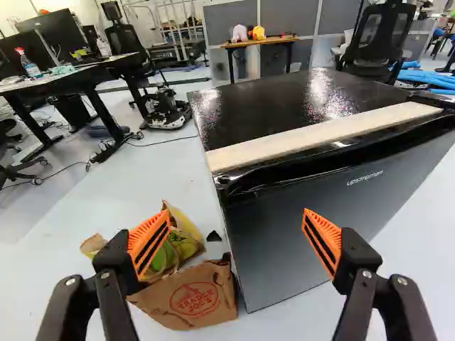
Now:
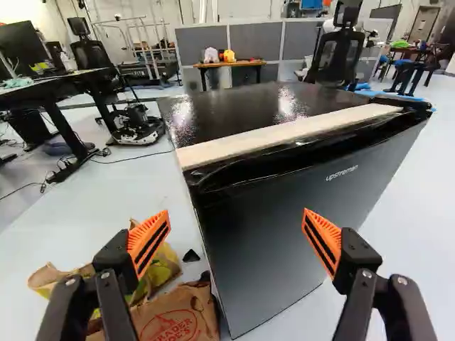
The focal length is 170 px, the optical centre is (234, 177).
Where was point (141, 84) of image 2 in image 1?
[169, 65]
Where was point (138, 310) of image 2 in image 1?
[169, 278]
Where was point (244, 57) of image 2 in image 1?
[275, 33]
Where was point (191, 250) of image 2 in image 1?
[214, 231]
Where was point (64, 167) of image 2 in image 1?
[104, 149]
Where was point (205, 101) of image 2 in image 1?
[233, 97]
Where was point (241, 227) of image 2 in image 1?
[261, 222]
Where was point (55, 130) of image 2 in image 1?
[95, 113]
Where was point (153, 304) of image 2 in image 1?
[181, 274]
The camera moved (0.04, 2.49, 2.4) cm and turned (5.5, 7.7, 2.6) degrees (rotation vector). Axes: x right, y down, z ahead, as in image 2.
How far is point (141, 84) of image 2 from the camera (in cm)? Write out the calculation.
Same point in image 1: (169, 65)
Lens distortion: small
With the camera's turn undone = (169, 65) rotated by (-5.5, -7.7, -2.6) degrees = (141, 84)
Shift in x = 141 - 141 = 0 px, too small to triangulate
Depth ≈ 439.8 cm
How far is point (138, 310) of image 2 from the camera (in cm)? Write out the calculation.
Same point in image 1: (169, 278)
Lens distortion: small
With the camera's turn undone = (169, 278) rotated by (-5.5, -7.7, -2.6) degrees = (141, 313)
Shift in x = 141 - 138 = 3 px, too small to triangulate
Depth ≈ 47.0 cm
